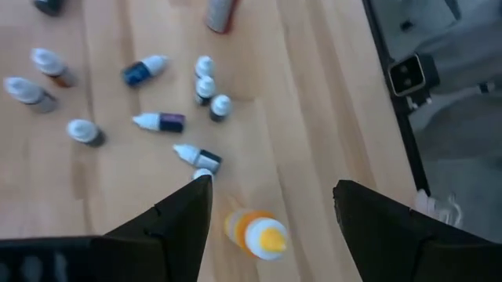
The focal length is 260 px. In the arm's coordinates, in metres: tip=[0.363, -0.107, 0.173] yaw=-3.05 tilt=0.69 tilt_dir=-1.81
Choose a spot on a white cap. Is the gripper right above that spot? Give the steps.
White cap: at (198, 157)
Going straight down, the gripper lands at: (222, 206)
Error right in the picture: about -0.028 m
Error up in the picture: about 0.045 m
Picture right, in the arm's axes = (cos(yaw), sin(yaw)) = (cos(-3.05), sin(-3.05)) = (-0.996, -0.091)
Picture up, in the arm's axes = (-sin(yaw), cos(yaw)) = (0.091, -0.996)
Move = error right * picture right + error up * picture up = -0.028 * (-0.996, -0.091) + 0.045 * (0.091, -0.996) = (0.032, -0.042) m
Target = tip + move = (0.363, -0.107) + (0.032, -0.042) = (0.395, -0.149) m
Distance to move = sqrt(0.032^2 + (-0.042)^2) = 0.053 m
Lined up (within 0.02 m)? 0.053 >= 0.02, so no
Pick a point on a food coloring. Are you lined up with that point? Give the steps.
Food coloring: at (161, 122)
Going straight down, the gripper lands at: (222, 206)
Error right in the picture: about -0.065 m
Error up in the picture: about 0.076 m
Picture right, in the arm's axes = (cos(yaw), sin(yaw)) = (cos(-3.05), sin(-3.05)) = (-0.996, -0.091)
Picture up, in the arm's axes = (-sin(yaw), cos(yaw)) = (0.091, -0.996)
Move = error right * picture right + error up * picture up = -0.065 * (-0.996, -0.091) + 0.076 * (0.091, -0.996) = (0.072, -0.070) m
Target = tip + move = (0.363, -0.107) + (0.072, -0.070) = (0.435, -0.177) m
Distance to move = sqrt(0.072^2 + (-0.070)^2) = 0.100 m
Lined up (within 0.02 m)? 0.100 >= 0.02, so no
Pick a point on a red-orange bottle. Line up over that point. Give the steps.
Red-orange bottle: at (221, 13)
Going straight down, the gripper lands at: (222, 206)
Error right in the picture: about -0.015 m
Error up in the picture: about 0.194 m
Picture right, in the arm's axes = (cos(yaw), sin(yaw)) = (cos(-3.05), sin(-3.05)) = (-0.996, -0.091)
Picture up, in the arm's axes = (-sin(yaw), cos(yaw)) = (0.091, -0.996)
Move = error right * picture right + error up * picture up = -0.015 * (-0.996, -0.091) + 0.194 * (0.091, -0.996) = (0.033, -0.192) m
Target = tip + move = (0.363, -0.107) + (0.033, -0.192) = (0.396, -0.299) m
Distance to move = sqrt(0.033^2 + (-0.192)^2) = 0.195 m
Lined up before moving (within 0.02 m)? 0.195 >= 0.02, so no
